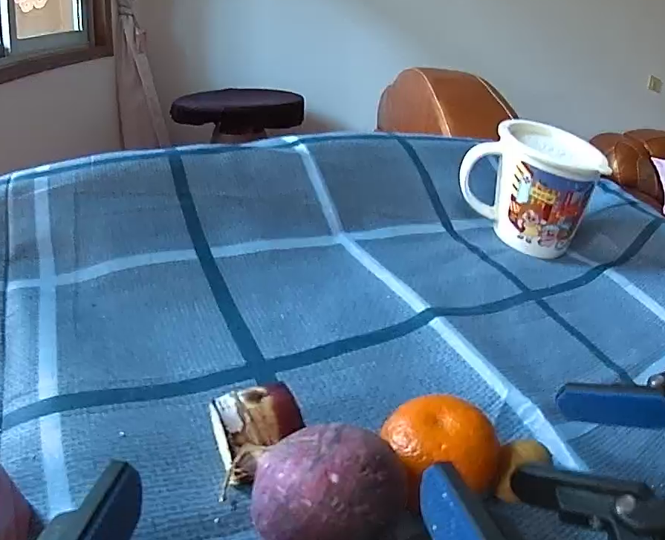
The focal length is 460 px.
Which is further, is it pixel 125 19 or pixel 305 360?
pixel 125 19

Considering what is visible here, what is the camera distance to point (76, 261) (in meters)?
0.255

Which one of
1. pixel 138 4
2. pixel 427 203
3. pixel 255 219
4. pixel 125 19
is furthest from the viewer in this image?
pixel 138 4

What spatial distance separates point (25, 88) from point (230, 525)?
176.0 cm

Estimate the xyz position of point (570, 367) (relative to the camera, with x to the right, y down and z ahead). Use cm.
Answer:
(14.3, 5.1, 24.0)

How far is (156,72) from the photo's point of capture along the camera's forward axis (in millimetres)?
2209

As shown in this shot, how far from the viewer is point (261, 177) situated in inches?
13.40

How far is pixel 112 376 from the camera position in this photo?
19.2 cm

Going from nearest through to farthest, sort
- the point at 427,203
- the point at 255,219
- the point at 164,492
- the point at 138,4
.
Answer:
1. the point at 164,492
2. the point at 255,219
3. the point at 427,203
4. the point at 138,4

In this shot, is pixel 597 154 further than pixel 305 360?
Yes

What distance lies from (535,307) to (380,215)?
0.457ft

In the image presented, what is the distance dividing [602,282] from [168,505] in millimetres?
356

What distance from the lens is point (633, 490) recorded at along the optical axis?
109 mm

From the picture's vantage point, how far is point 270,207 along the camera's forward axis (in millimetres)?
330

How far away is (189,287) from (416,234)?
7.30 inches

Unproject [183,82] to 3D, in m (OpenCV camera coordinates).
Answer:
(-0.770, -1.059, 2.251)

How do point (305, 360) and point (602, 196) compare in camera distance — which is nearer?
point (305, 360)

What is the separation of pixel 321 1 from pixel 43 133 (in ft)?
4.800

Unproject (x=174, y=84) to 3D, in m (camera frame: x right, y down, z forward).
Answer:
(-0.821, -1.054, 2.253)

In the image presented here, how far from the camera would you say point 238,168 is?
13.32 inches

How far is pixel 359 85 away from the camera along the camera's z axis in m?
2.265

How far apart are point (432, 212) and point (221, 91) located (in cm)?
204.0

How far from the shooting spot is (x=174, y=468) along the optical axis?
0.157 meters
